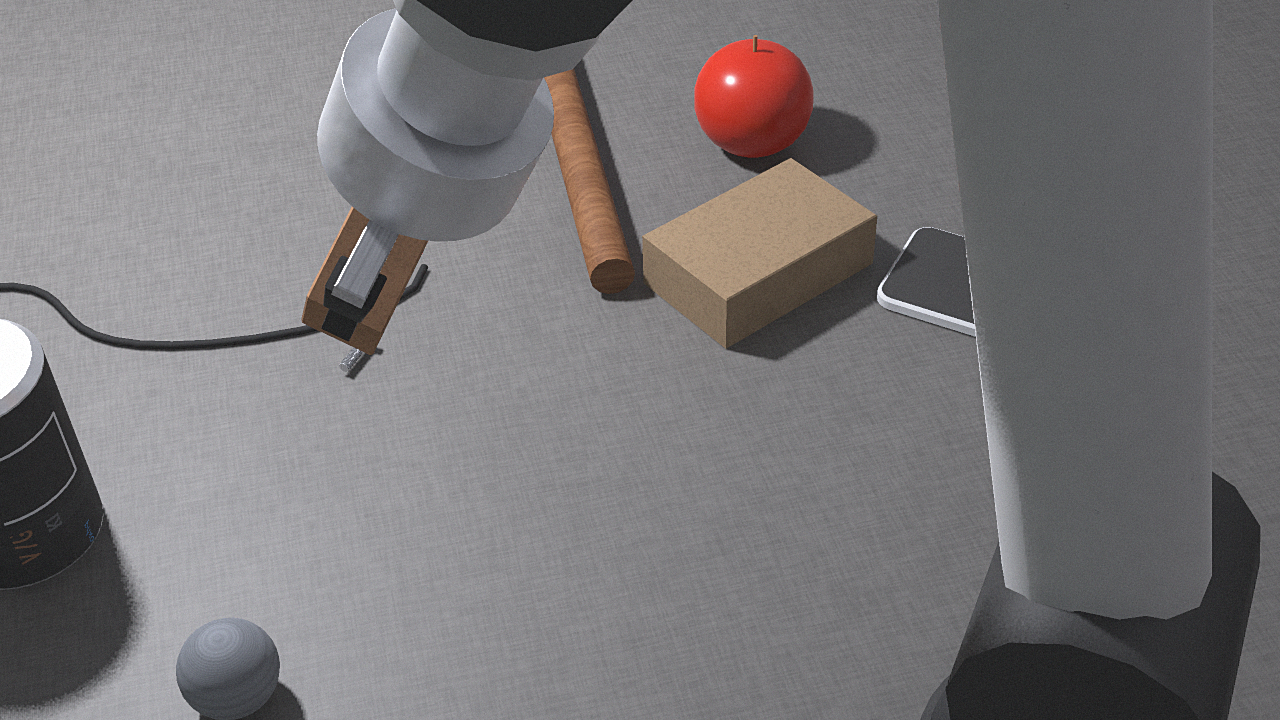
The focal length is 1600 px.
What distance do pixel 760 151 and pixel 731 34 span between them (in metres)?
0.16

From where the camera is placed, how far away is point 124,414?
2.697 ft

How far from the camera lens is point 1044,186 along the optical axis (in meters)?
0.41

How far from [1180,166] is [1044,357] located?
0.07 meters

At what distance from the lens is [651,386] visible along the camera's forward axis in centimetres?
82.7

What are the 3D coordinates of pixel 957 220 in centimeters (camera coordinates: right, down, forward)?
(18.3, -8.0, 92.0)

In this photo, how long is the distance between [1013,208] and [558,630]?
0.36 m

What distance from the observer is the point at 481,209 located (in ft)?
1.72

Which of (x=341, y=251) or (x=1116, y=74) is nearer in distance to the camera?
(x=1116, y=74)

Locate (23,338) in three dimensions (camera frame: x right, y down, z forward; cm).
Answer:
(-27.1, -0.9, 70.2)

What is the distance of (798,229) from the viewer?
2.827ft

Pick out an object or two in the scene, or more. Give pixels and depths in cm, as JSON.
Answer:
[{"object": "ball", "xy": [227, 668], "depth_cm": 65.9}]

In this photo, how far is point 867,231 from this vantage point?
2.860 ft

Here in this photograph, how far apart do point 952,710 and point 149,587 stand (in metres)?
0.38

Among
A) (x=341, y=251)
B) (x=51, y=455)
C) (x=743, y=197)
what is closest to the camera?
(x=341, y=251)

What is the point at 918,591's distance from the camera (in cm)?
72.6

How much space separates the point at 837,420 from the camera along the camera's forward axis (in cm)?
80.6

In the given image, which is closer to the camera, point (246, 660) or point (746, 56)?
point (246, 660)
